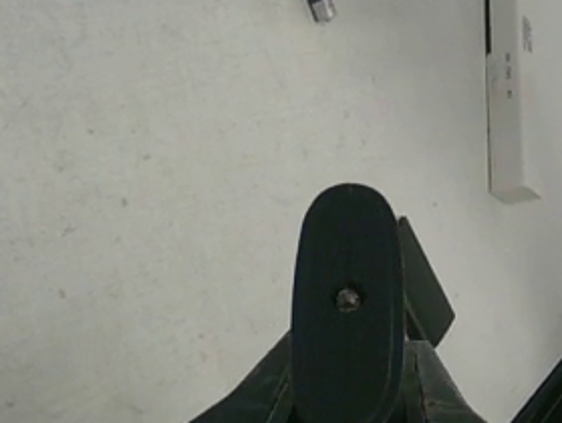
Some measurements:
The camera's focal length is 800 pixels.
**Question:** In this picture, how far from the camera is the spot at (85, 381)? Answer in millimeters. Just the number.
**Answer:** 248

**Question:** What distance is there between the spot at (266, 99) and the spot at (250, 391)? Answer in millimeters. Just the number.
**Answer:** 239

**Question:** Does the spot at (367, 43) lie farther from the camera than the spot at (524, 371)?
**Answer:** no

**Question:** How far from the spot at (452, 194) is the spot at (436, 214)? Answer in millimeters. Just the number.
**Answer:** 25

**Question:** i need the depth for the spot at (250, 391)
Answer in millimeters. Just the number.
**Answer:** 111

